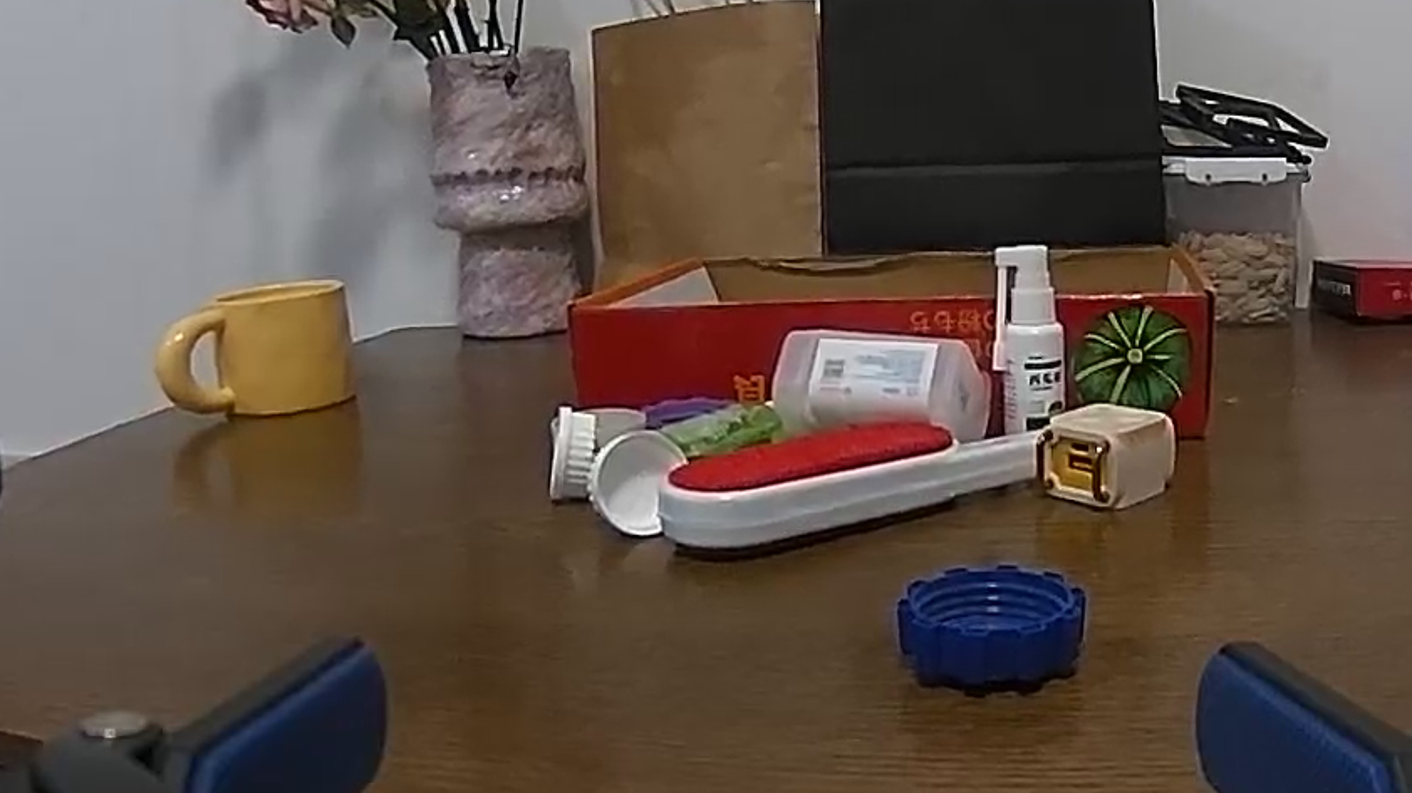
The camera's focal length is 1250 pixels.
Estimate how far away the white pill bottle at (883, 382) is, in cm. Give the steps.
Physical size ~ 9.4 cm
Endpoints: (776, 373), (988, 392)
Apparent size = sqrt((988 - 776)**2 + (392 - 373)**2) = 213 px
Depth = focal length * physical size / apparent size = 1250 * 9.4 / 213 = 55.2 cm
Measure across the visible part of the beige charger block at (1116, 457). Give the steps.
Physical size ~ 5.8 cm
Endpoints: (1040, 457), (1176, 457)
Apparent size = 1176 - 1040 = 136 px
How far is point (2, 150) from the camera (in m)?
1.261
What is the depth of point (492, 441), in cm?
66.1
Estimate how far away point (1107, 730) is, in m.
0.312
